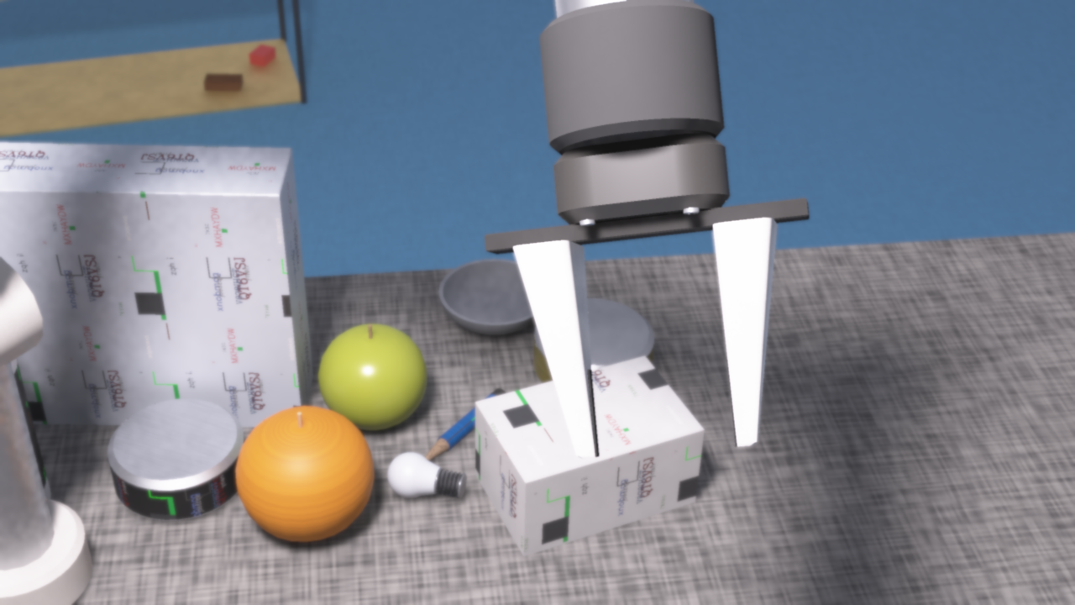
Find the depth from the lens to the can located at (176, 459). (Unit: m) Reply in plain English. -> It's 0.88 m away.
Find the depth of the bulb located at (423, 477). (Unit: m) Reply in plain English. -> It's 0.89 m away.
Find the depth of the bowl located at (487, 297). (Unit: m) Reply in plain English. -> It's 1.07 m away.
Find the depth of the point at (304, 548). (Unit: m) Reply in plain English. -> It's 0.87 m away.
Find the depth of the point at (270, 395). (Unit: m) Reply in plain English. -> It's 0.94 m away.
